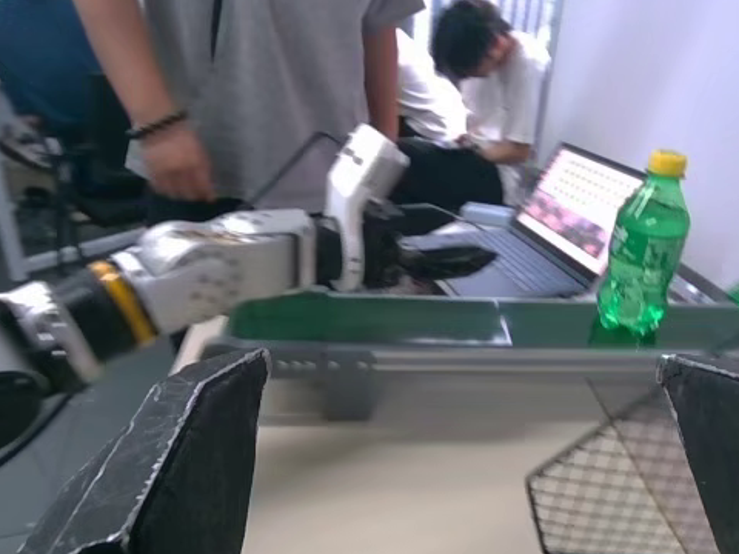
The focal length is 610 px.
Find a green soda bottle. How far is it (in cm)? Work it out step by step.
Location: (653, 217)
Edge pixels: (626, 328), (671, 152)
Size in pixels = √((671 - 626)² + (328 - 152)²) = 182 px
Real size ≈ 15.4 cm
Depth = focal length · real size / size in pixels = 610 · 15.4 / 182 = 51.6 cm
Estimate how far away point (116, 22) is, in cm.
78.8
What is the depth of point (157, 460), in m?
0.064
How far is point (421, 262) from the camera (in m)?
0.499
